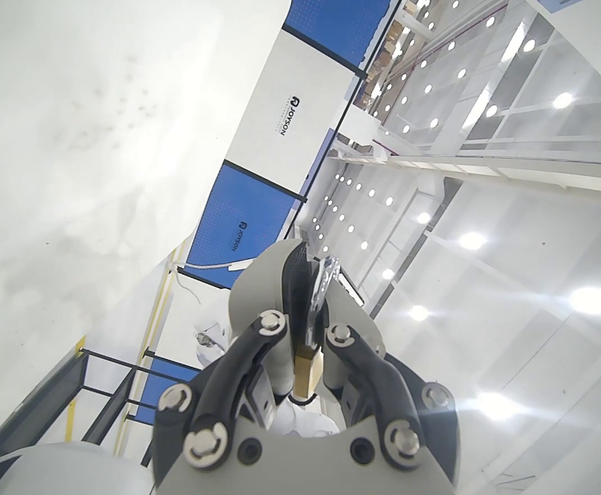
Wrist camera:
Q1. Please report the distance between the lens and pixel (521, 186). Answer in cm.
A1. 391.8 centimetres, roughly.

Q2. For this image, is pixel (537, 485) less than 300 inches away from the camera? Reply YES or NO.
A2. YES

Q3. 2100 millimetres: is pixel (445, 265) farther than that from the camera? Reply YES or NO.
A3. YES

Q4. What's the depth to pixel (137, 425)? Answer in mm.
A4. The depth is 3736 millimetres.

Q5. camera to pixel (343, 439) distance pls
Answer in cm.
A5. 5.9 centimetres, roughly.

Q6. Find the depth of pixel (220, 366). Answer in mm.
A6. Estimated at 78 millimetres.

